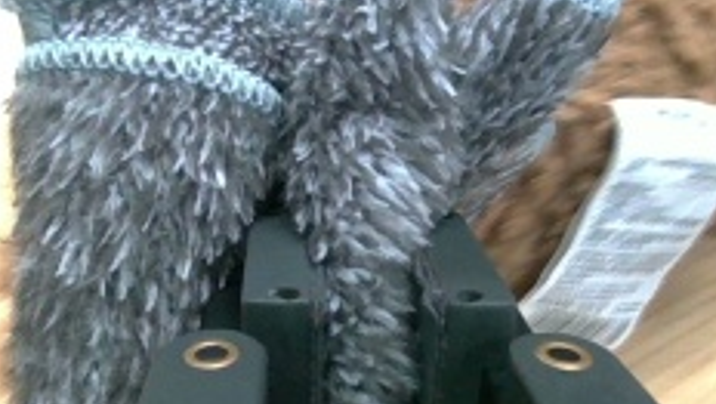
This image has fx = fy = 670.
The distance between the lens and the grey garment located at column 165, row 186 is 9 cm.
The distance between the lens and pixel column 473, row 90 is 11 cm.
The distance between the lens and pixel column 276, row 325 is 8 cm.
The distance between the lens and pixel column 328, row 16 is 10 cm.
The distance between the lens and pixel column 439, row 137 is 10 cm.
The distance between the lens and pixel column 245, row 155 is 10 cm.
